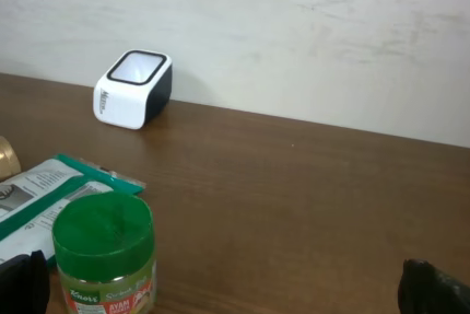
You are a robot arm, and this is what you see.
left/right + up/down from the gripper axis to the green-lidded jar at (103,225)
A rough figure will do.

7 centimeters to the left; 7 centimeters down

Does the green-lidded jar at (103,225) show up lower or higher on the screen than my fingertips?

Higher

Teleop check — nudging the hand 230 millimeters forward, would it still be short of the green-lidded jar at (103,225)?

No

